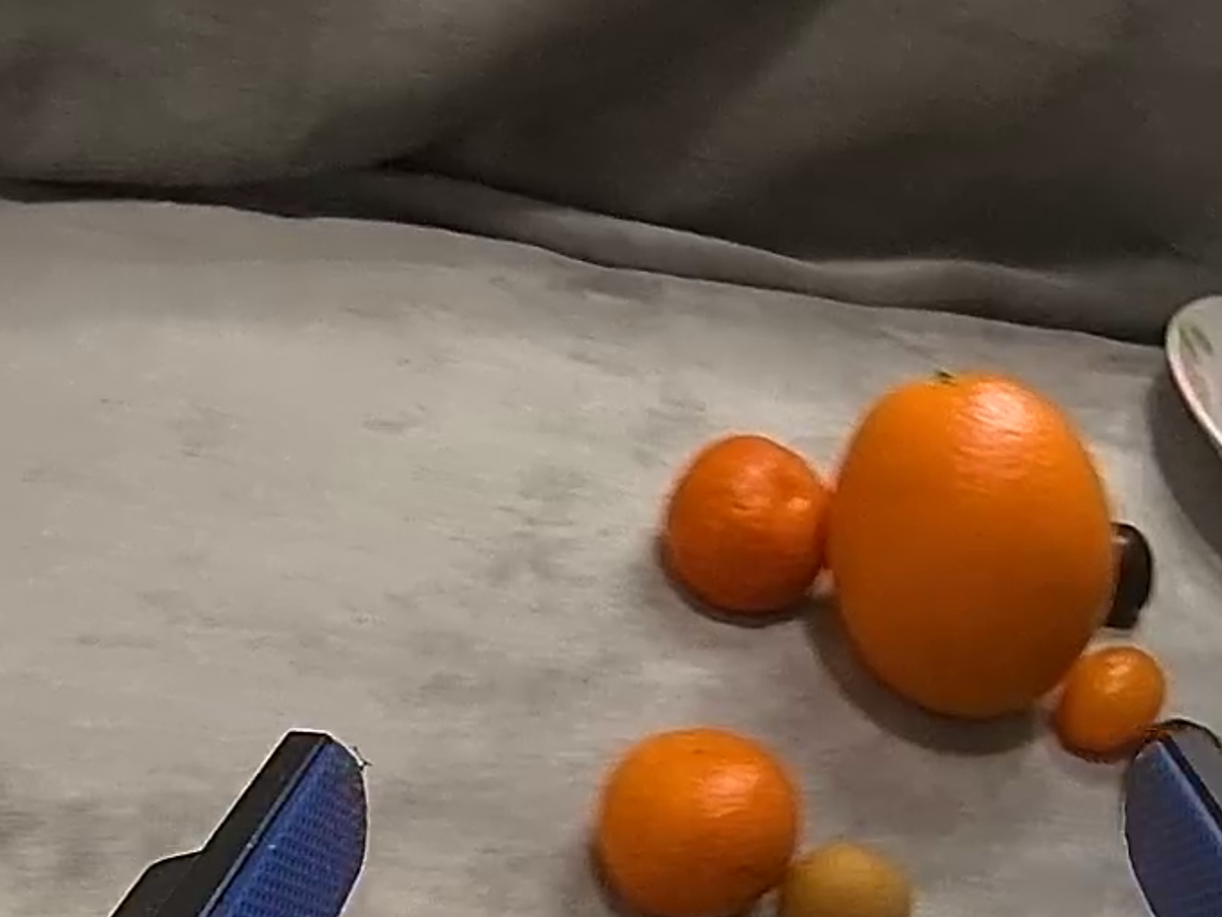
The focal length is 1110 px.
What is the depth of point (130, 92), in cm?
30.2
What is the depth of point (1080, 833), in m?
0.225
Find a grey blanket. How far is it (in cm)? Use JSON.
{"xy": [229, 545], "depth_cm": 23.0}
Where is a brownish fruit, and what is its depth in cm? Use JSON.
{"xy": [847, 910], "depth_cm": 17.9}
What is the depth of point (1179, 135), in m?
0.370
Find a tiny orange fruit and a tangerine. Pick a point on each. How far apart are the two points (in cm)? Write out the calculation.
Tiny orange fruit: at (1109, 696), depth ≈ 24.1 cm
Tangerine: at (744, 522), depth ≈ 24.5 cm
Difference across the image ≈ 9.4 cm
Depth difference = 24.5 - 24.1 = 0.4 cm
Total distance = √(difference across the image² + depth difference²) = √(9.4² + 0.4²) = 9.4 cm
